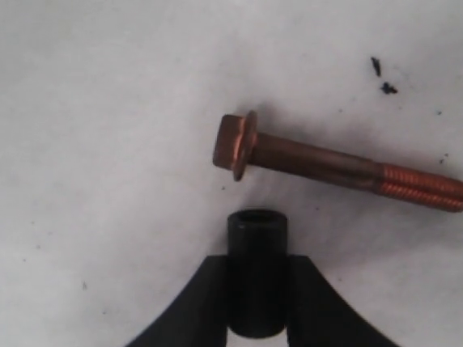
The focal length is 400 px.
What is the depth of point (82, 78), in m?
0.121
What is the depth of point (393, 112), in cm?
12.1
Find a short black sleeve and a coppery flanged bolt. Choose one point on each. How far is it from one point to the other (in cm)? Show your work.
Short black sleeve: pixel (254, 234), depth ~ 10.5 cm
Coppery flanged bolt: pixel (333, 166), depth ~ 11.1 cm
Difference in the image plane ~ 2.9 cm
Depth difference = 11.1 - 10.5 = 0.6 cm
Straight-line distance = sqrt(difference in the image plane**2 + depth difference**2) = sqrt(2.9**2 + 0.6**2) = 3.0 cm
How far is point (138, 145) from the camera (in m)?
0.124
